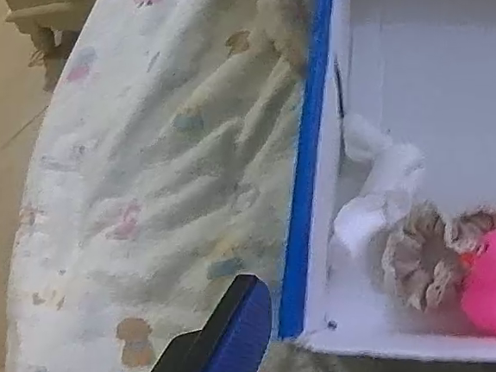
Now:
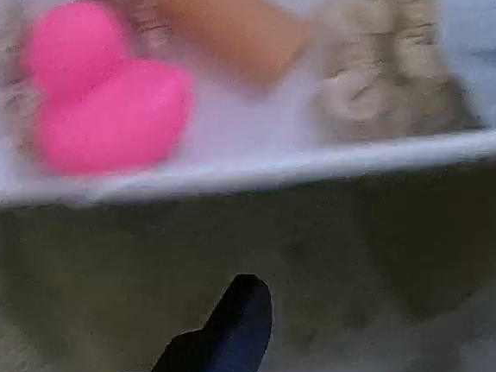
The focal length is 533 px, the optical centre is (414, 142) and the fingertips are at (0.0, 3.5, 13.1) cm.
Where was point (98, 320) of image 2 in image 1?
out of view
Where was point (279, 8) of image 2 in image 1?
out of view
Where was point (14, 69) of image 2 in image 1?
[418, 252]
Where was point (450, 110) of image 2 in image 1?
out of view
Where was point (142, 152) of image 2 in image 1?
out of view
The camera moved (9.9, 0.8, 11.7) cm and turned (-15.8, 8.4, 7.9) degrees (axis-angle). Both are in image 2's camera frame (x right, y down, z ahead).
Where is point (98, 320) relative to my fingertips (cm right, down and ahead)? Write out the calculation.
Same point in image 1: out of view, so can't triangulate
Depth by eye ~ 13.4 cm
Right of the camera ~ -9.5 cm
Down from the camera ~ 5.4 cm
Offset = (right, down, depth) - fingertips = (-9.5, 5.4, 13.4) - (0.0, 3.5, 13.1) = (-9.5, 1.9, 0.3) cm
Between the fingers? no
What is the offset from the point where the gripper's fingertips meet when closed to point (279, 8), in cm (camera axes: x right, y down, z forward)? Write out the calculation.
Same point in image 1: out of view, so can't triangulate
Depth by eye ~ 16.3 cm
Right of the camera ~ -4.3 cm
Down from the camera ~ -4.3 cm
Offset = (right, down, depth) - fingertips = (-4.3, -4.3, 16.3) - (0.0, 3.5, 13.1) = (-4.3, -7.8, 3.2) cm
Between the fingers? no
